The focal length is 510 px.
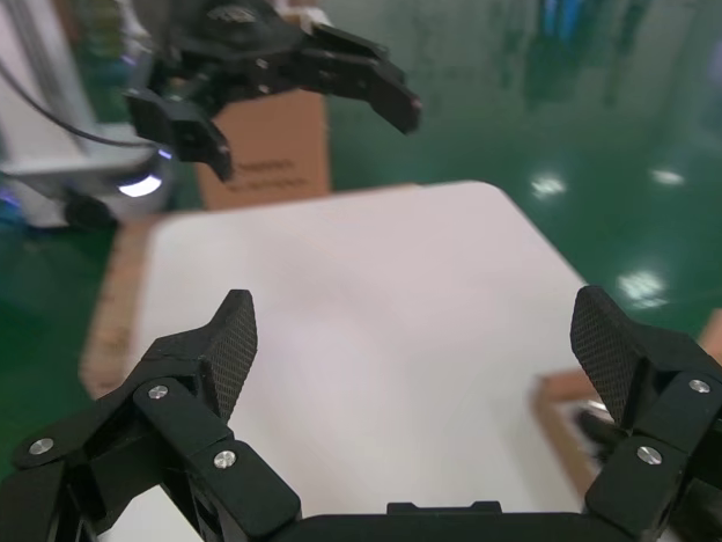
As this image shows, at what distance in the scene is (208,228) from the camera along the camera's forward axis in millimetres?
653

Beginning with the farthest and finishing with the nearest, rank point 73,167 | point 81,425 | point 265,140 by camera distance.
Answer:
point 73,167
point 265,140
point 81,425

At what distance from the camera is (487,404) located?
1.476 feet

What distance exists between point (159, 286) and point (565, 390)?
0.438 metres

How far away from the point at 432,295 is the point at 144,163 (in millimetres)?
1251

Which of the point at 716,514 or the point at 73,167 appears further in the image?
the point at 73,167

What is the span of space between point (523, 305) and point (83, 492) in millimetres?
506

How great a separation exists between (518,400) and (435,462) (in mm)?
102

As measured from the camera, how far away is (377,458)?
0.412 metres

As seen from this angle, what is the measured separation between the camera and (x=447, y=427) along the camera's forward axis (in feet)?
1.420

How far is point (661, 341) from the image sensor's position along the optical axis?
11.3 centimetres

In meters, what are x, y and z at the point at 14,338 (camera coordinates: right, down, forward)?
(-0.907, 0.178, 1.357)

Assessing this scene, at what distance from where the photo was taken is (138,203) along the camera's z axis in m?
1.646

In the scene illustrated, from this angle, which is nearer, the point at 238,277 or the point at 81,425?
the point at 81,425

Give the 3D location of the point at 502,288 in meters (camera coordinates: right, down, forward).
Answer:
(0.160, 0.020, 0.563)

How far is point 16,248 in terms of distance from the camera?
164.2 cm

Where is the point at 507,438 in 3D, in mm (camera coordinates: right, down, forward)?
(126, 143, 424)

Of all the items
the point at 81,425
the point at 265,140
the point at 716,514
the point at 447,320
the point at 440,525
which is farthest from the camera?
the point at 265,140

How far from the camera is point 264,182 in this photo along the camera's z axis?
121.6 cm

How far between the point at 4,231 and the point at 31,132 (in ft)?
1.502

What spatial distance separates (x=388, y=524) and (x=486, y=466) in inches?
14.68

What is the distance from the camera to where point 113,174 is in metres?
1.541

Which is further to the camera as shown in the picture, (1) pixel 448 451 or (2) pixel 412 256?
(2) pixel 412 256
